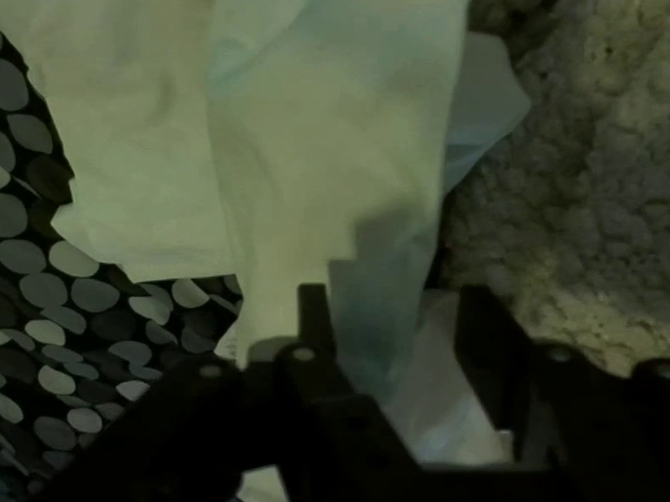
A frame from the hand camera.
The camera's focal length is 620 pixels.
Q1. In this image, is pixel (x=113, y=225) over 0.6 metres away from the camera? True or false?
A1. false

Q2. How much distance separates the camera from pixel (x=603, y=6)? Tell me briefly.
A2. Depth: 0.181 metres.

Q3. Depth difference? pixel (x=150, y=237) vs. pixel (x=524, y=170). Tell me briefly.
A3. 0.137 metres more distance.

Q4. distance camera pixel (x=63, y=83)
Tell me briefly.
A4. Approximately 0.289 metres.

Q5. Compare the depth of pixel (x=648, y=46) and pixel (x=513, y=225); which is closer to the camera? Tell me briefly.
A5. Closer: pixel (x=648, y=46)

